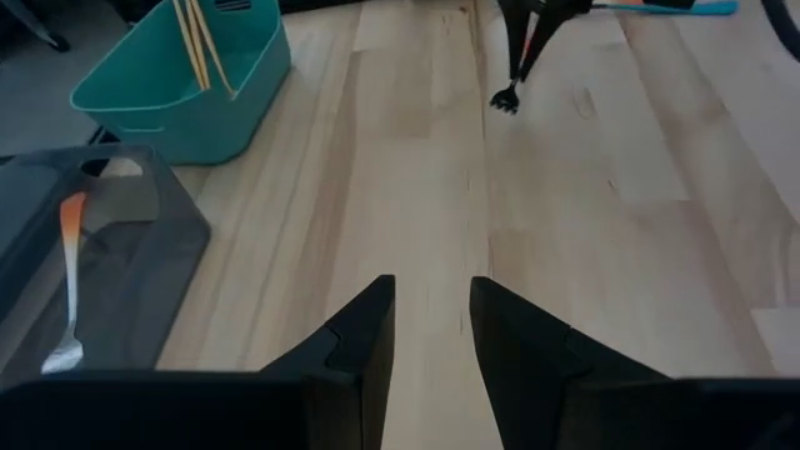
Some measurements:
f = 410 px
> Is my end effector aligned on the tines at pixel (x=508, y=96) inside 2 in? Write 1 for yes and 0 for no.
0
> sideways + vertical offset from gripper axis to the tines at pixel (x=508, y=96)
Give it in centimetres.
7.7 cm right, then 4.4 cm up
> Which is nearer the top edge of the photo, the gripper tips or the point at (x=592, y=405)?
The gripper tips
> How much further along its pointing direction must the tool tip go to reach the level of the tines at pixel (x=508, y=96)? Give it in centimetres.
About 26.0 cm
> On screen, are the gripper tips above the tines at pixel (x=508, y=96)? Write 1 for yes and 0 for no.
0
